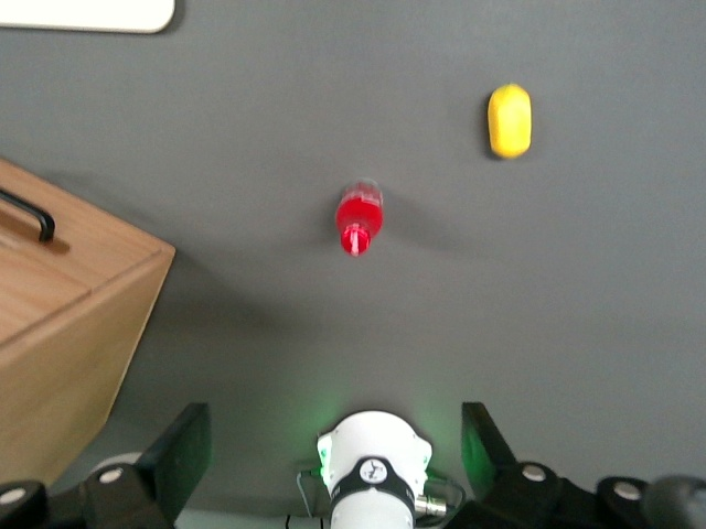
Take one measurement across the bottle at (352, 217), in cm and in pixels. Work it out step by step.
True size ≈ 5.3 cm
Endpoints: (335, 217), (383, 217)
Size in pixels = 383 − 335 = 48 px
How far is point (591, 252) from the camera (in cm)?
57.6
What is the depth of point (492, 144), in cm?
51.0
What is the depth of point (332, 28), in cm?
49.2
